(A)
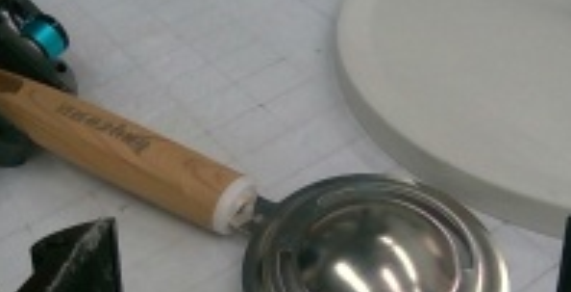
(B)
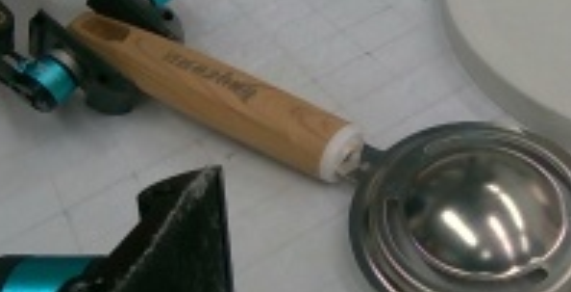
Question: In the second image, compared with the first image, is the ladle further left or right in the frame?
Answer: Right

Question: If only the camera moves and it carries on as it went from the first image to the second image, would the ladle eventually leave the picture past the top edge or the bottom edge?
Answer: The top edge

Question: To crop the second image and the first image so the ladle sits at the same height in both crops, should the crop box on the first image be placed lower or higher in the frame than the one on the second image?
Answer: Lower

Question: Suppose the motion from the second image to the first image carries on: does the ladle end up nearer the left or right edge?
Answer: Left

